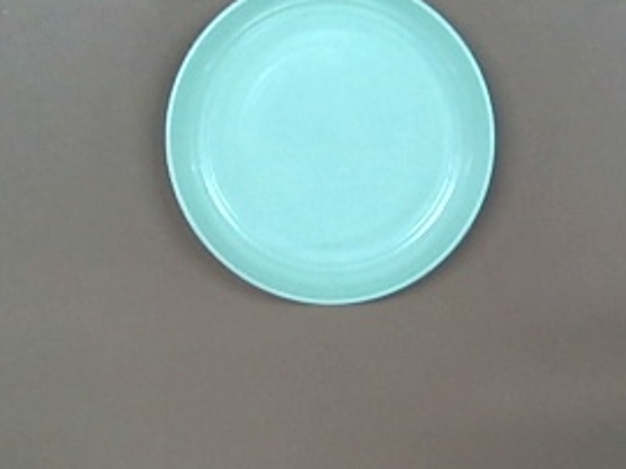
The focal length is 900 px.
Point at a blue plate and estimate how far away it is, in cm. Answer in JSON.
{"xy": [331, 114], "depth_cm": 55.4}
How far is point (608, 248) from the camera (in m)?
0.584
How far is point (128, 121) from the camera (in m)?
0.556
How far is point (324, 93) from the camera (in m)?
0.551
